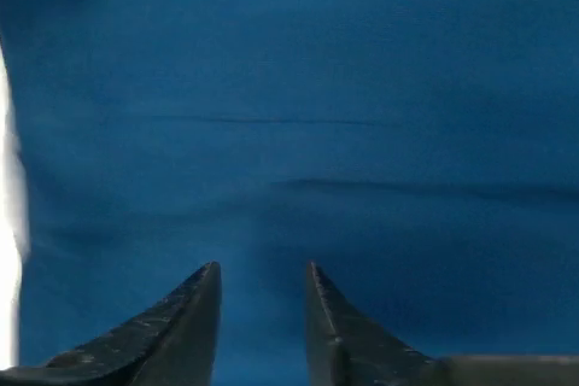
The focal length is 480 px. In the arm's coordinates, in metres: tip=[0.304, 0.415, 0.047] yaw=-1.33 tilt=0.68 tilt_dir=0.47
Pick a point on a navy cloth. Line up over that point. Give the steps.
Navy cloth: at (410, 111)
Going straight down, the gripper lands at: (274, 257)
Error right in the image ≈ 0.045 m
Error up in the image ≈ 0.052 m
Image right, in the arm's axes = (cos(yaw), sin(yaw)) = (cos(-1.33), sin(-1.33)) = (0.238, -0.971)
Image up, in the arm's axes = (-sin(yaw), cos(yaw)) = (0.971, 0.238)
Move = error right × image right + error up × image up = 0.045 × (0.238, -0.971) + 0.052 × (0.971, 0.238) = (0.061, -0.031) m
Goal = tip + move = (0.304, 0.415) + (0.061, -0.031) = (0.365, 0.384) m
Length of the move = √(0.061² + (-0.031)²) = 0.068 m
Lined up to begin with (within 0.02 m)? 0.068 ≥ 0.02, so no
